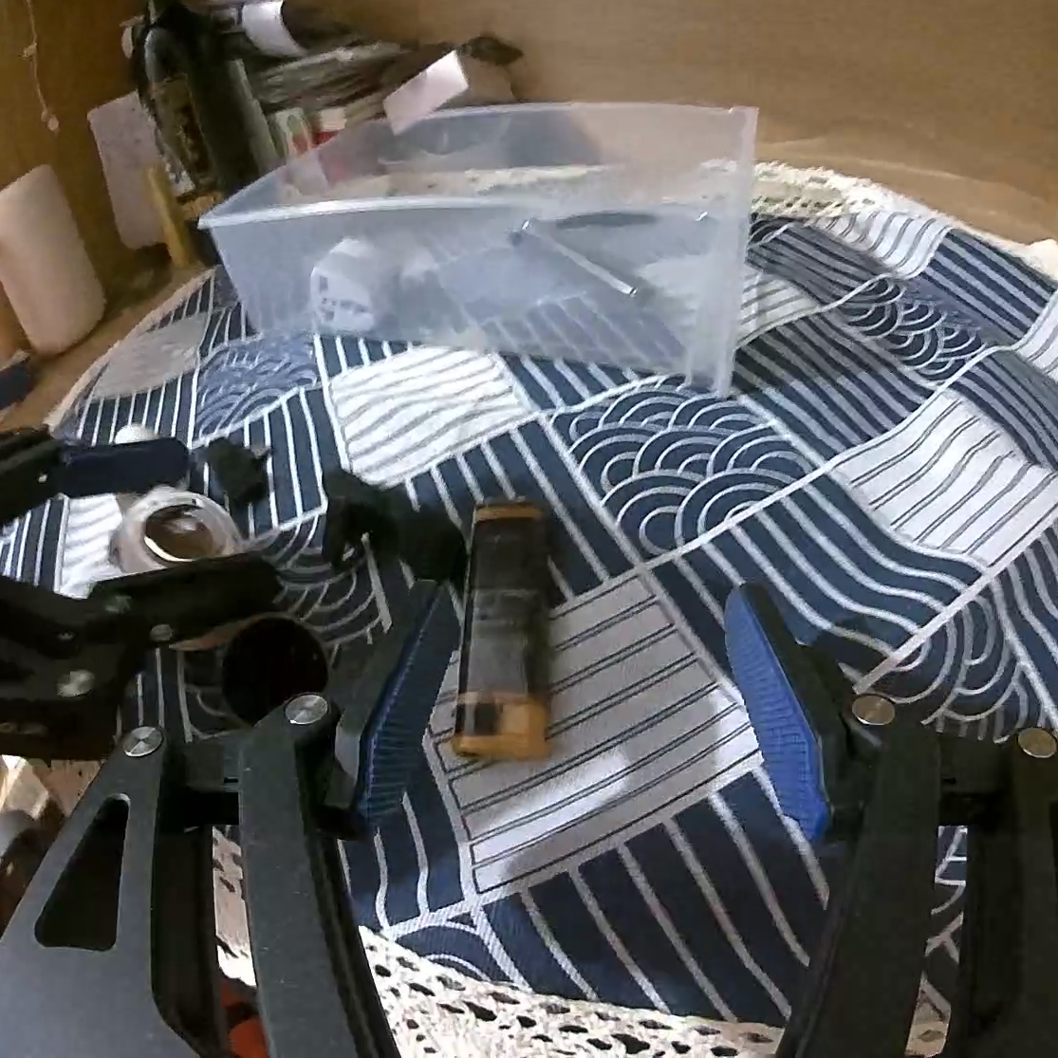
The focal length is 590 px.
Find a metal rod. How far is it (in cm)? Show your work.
Location: (574, 257)
Opposite edges: (522, 226), (639, 293)
Apparent size = sqrt((639 - 522)**2 + (293 - 226)**2) = 135 px
Physical size ~ 4.8 cm
Depth = focal length * physical size / apparent size = 590 * 4.8 / 135 = 21.0 cm
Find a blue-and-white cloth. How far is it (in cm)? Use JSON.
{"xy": [935, 471], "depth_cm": 18.1}
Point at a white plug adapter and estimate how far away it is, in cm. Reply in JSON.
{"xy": [346, 290], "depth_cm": 24.1}
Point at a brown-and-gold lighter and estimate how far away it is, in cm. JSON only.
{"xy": [503, 632], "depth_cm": 14.6}
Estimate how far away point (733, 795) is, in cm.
10.8
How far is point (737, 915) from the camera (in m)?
0.088
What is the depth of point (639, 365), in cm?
22.9
